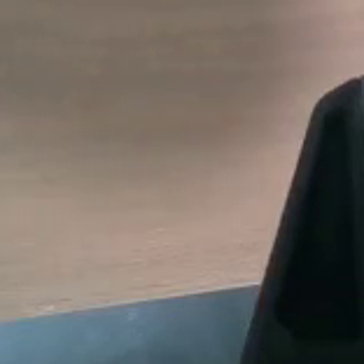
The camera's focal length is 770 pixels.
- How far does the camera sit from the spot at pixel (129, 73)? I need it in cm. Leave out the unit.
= 28.6
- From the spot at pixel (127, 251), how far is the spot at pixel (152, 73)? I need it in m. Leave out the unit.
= 0.066
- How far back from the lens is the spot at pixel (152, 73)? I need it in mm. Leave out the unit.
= 288
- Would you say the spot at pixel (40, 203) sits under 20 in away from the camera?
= yep
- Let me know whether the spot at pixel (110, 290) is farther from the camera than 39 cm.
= nope
